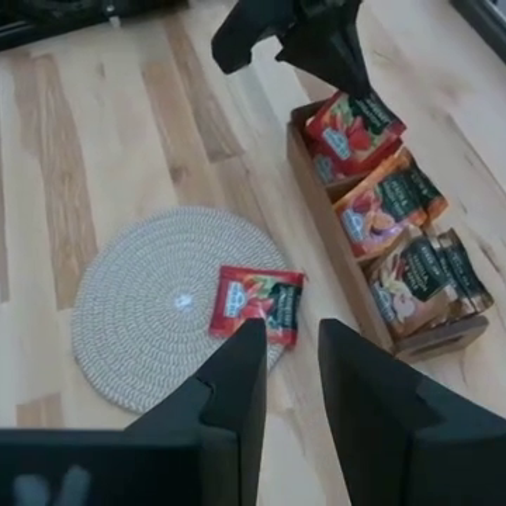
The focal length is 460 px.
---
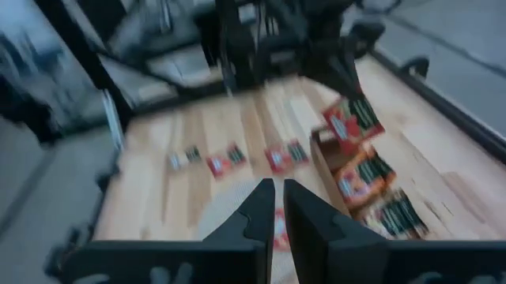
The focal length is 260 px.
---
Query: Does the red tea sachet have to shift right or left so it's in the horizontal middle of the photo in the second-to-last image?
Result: left
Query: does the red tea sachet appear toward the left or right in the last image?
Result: right
